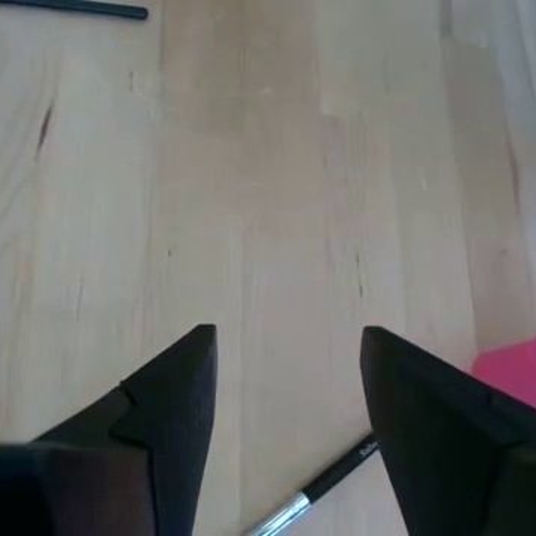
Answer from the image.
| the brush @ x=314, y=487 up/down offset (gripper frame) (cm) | down 11.6 |
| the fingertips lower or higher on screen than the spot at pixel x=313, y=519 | higher |
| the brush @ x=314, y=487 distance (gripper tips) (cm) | 13.9 |
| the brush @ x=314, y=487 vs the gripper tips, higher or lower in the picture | lower |
